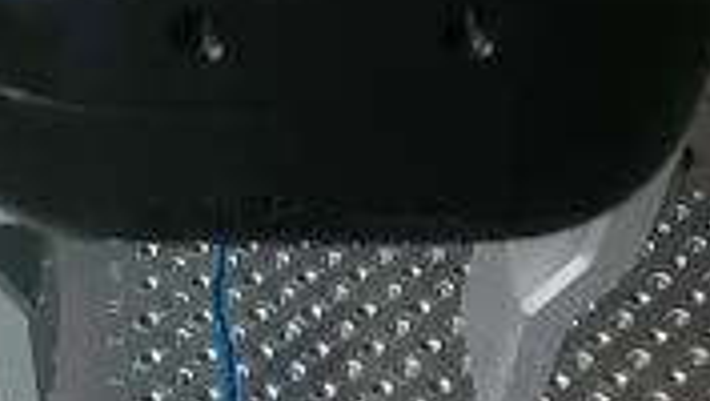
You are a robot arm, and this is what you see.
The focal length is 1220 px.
In this photo, does point (359, 310) lie less than 13 in from the point the shot was taken from?
nope
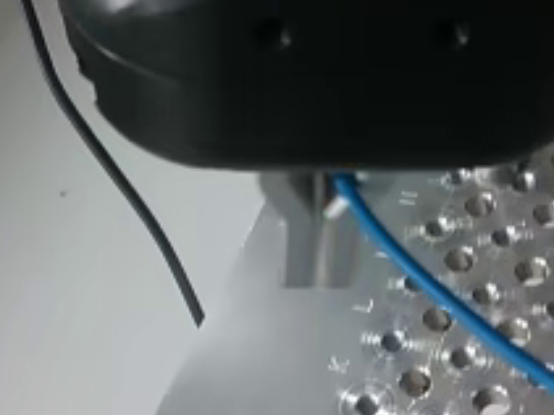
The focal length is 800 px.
In this photo, does point (17, 135) lie less than 88 in from the point the shot was taken from?
yep
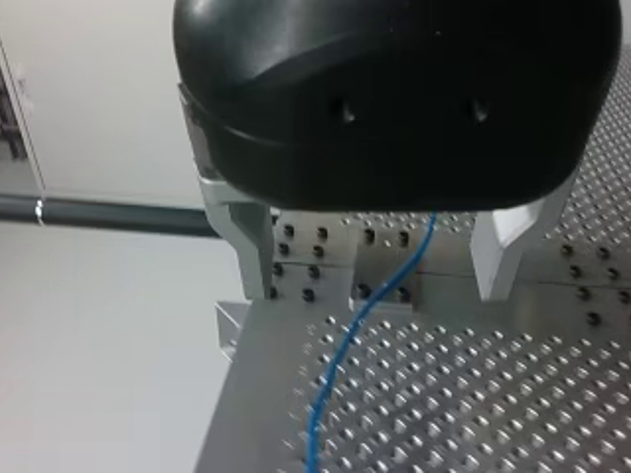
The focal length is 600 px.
In this photo, does point (497, 375) lie less than 20 in from the point the shot was taken from?
yep
